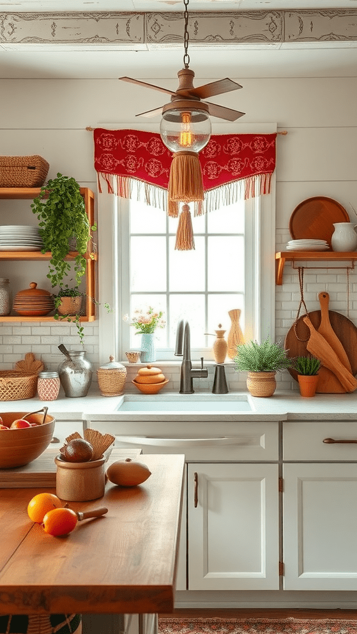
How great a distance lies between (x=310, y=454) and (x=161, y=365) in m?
1.12

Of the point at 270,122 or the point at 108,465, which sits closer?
the point at 108,465

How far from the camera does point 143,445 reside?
2953 millimetres

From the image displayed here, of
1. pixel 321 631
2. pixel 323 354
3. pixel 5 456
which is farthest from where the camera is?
pixel 323 354

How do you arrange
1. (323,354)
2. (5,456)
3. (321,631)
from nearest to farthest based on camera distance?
(5,456)
(321,631)
(323,354)

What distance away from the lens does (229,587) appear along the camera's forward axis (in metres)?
2.95

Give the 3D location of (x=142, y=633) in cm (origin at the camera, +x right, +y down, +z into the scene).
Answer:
(-11, 97, 179)

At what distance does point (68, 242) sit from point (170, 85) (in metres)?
1.15

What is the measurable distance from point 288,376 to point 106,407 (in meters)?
1.19

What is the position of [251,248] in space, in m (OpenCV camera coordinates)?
(0.46, -0.43, 3.71)

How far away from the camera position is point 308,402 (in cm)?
319

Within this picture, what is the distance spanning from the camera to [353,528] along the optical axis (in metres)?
2.94

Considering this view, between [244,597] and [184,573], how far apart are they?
367 mm

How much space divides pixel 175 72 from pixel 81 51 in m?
0.61

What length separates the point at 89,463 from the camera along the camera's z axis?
159cm

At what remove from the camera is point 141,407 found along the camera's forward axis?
11.3 ft

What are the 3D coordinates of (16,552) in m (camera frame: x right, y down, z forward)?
(-0.36, 0.53, 1.31)

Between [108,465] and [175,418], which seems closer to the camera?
[108,465]

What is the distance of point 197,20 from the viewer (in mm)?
3122

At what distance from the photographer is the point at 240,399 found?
11.5ft

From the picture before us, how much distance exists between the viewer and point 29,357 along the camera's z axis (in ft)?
11.8

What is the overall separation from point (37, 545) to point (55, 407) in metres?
1.77

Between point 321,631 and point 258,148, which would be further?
point 258,148
